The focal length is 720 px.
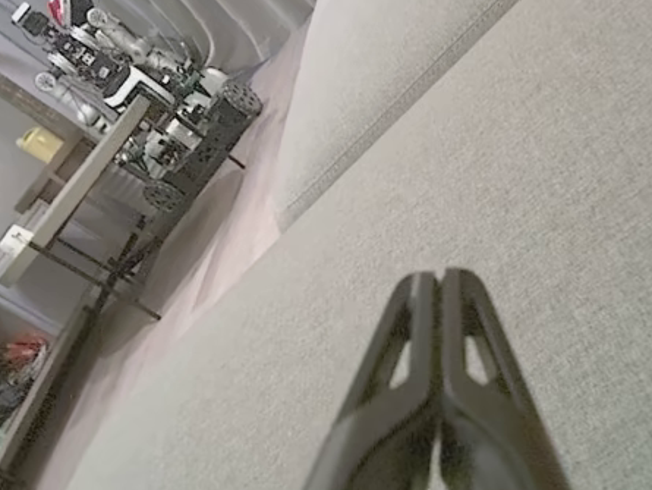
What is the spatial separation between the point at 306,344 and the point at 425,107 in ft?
0.61

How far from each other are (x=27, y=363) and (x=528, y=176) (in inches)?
110.41

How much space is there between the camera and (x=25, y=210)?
11.175ft

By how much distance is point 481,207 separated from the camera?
31.7 cm

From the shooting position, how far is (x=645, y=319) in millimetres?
212

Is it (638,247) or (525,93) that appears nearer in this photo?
(638,247)

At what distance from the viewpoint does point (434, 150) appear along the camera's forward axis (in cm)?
40.5

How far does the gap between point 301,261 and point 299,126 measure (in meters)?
0.40

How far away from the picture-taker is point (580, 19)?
34.7 cm

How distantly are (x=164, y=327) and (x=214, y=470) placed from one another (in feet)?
6.64

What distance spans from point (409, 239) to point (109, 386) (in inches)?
91.24

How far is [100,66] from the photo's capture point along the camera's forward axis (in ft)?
10.35

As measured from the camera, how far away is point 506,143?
1.092 ft

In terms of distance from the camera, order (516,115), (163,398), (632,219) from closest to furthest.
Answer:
(632,219) → (516,115) → (163,398)

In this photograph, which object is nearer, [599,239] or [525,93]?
[599,239]

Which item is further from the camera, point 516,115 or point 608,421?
point 516,115

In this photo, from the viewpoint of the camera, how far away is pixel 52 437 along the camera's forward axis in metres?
2.70

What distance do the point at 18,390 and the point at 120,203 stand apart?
1406 millimetres

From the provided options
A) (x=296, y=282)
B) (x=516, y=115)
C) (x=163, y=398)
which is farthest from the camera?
(x=163, y=398)

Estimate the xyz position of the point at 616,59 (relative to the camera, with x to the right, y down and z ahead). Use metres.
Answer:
(0.125, -0.080, 0.298)

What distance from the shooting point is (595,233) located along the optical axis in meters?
0.25

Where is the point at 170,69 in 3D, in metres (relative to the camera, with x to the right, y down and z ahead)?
(-0.672, -0.770, 3.286)

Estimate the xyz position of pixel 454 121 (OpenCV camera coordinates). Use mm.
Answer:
(73, -70, 404)
